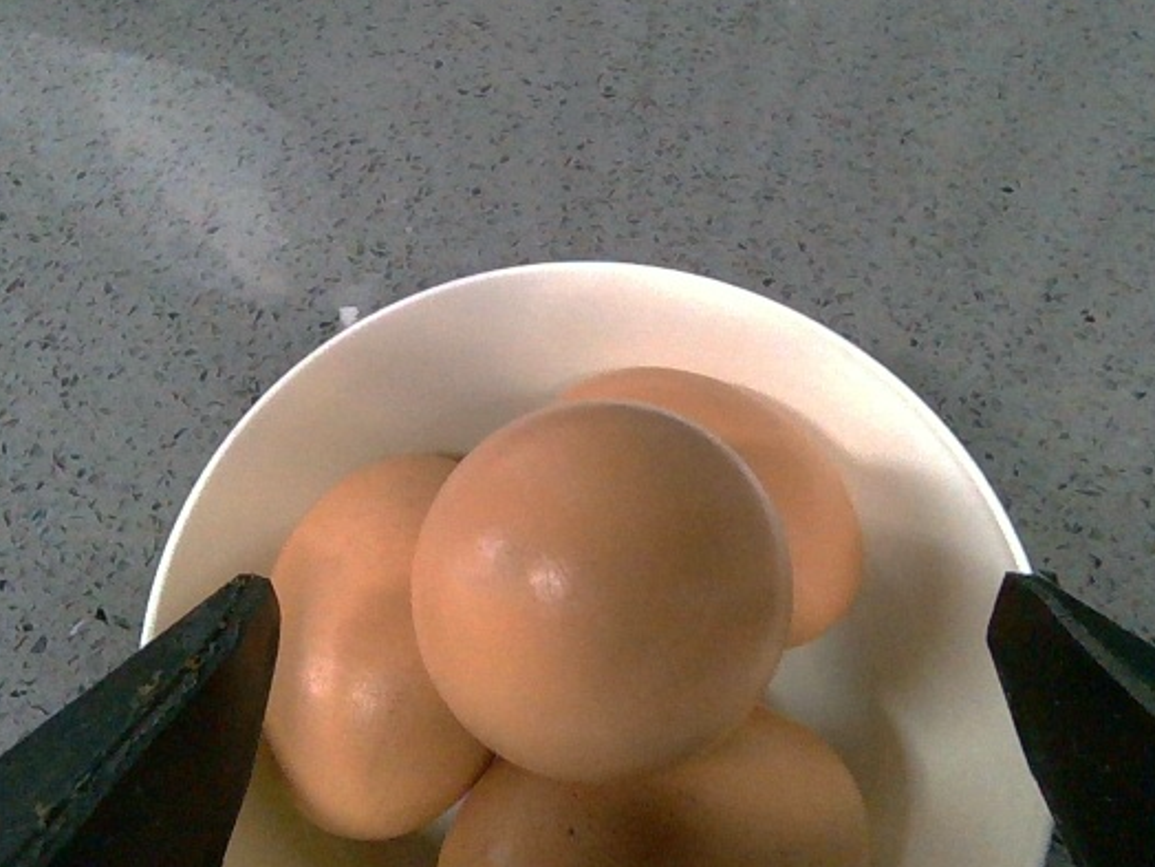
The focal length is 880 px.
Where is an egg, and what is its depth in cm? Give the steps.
Location: (375, 757)
Opposite edges: (346, 477), (387, 837)
Apparent size = sqrt((387 - 346)**2 + (837 - 477)**2) = 362 px
True size ~ 5.0 cm
Depth = focal length * true size / apparent size = 880 * 5.0 / 362 = 12.2 cm
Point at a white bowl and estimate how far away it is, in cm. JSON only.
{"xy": [900, 689], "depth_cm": 12.9}
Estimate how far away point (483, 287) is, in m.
0.14
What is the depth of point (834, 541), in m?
0.13
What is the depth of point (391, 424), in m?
0.14
